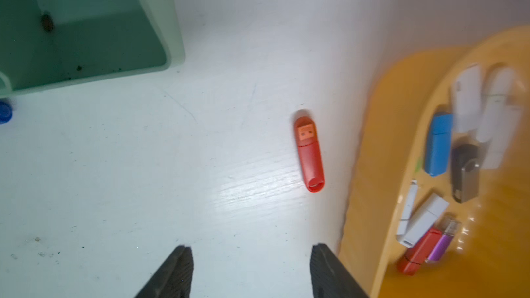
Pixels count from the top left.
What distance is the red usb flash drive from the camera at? around 17.9 cm
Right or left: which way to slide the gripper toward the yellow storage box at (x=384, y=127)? right
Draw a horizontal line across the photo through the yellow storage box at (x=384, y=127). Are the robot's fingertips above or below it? below
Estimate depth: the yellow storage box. around 15.0 cm
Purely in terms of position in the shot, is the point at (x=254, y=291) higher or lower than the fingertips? lower
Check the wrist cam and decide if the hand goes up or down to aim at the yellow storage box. up
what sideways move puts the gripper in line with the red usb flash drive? right 4.5 cm
